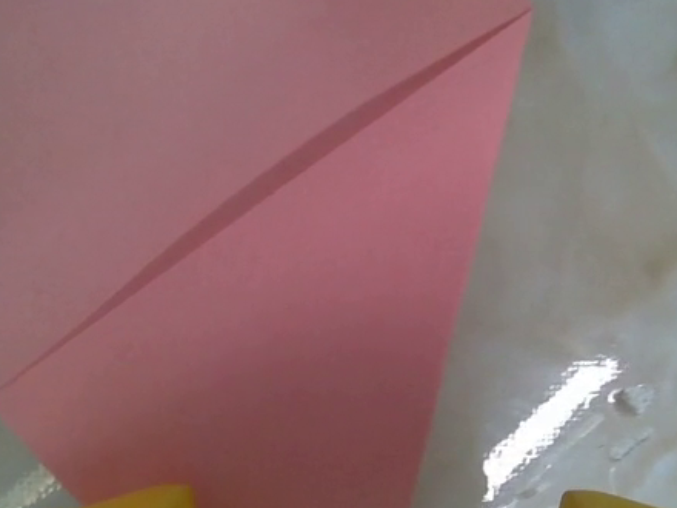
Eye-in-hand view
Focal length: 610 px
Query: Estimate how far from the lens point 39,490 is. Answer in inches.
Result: 4.4
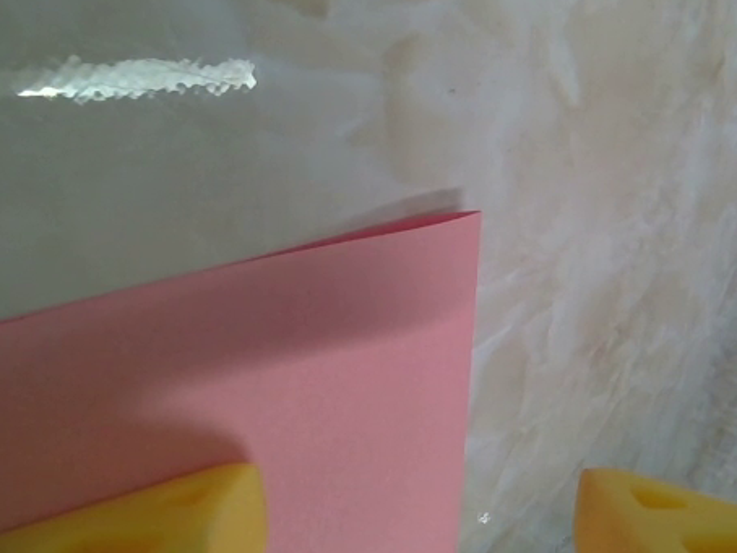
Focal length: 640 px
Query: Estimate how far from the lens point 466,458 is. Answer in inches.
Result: 5.6
